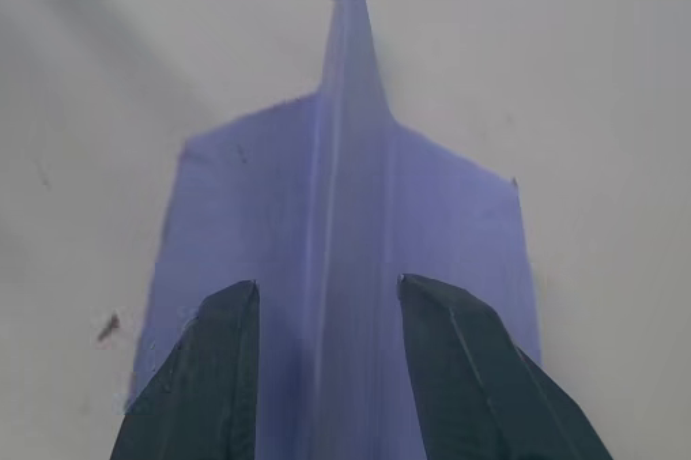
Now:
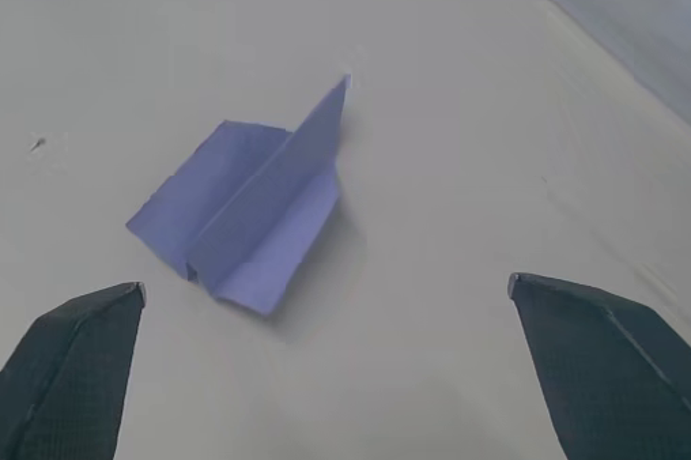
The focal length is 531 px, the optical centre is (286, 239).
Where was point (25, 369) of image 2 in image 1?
on the gripper
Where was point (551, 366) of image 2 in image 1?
on the gripper
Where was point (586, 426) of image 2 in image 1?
on the gripper
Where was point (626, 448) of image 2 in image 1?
on the gripper
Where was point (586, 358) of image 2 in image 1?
on the gripper
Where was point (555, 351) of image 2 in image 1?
on the gripper
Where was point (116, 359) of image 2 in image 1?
on the gripper
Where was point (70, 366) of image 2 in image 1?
on the gripper
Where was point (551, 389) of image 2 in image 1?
on the gripper
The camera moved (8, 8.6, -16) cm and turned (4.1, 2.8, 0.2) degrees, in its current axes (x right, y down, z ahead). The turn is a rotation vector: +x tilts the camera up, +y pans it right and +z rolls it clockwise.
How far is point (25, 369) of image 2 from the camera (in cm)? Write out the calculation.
In image 1: it moves with the camera, so can't triangulate
Depth ≈ 6.7 cm
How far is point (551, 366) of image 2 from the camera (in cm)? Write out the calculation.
In image 1: it moves with the camera, so can't triangulate
Depth ≈ 8.9 cm
